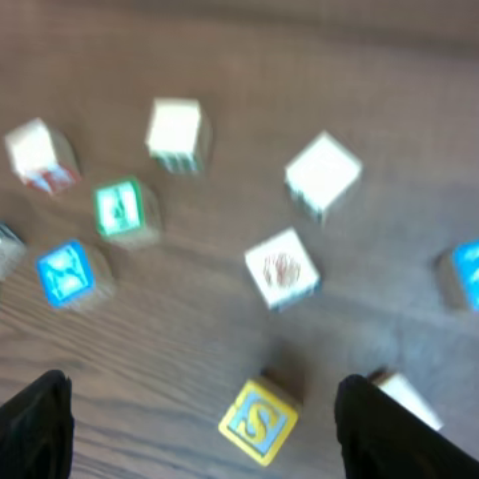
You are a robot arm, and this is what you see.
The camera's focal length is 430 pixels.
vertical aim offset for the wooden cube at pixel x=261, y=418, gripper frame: down: 10 centimeters
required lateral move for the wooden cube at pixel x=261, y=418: right
